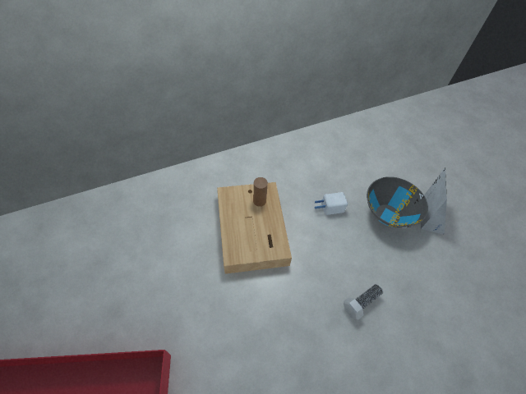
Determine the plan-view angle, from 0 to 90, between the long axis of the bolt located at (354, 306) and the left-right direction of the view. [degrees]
34
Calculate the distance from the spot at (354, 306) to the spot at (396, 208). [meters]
0.242
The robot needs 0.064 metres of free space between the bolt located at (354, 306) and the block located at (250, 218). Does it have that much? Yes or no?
yes
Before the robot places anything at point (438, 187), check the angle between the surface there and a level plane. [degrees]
90
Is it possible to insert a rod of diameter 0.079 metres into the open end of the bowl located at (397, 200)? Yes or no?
yes
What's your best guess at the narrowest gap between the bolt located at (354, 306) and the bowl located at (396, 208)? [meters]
0.110
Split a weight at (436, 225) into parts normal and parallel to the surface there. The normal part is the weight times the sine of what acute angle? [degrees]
0
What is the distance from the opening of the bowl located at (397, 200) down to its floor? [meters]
0.050
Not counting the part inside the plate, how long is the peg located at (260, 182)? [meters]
0.059
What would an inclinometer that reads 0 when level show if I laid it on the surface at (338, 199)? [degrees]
1
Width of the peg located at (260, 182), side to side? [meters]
0.025
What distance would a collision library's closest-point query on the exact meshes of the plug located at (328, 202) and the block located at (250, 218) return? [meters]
0.071
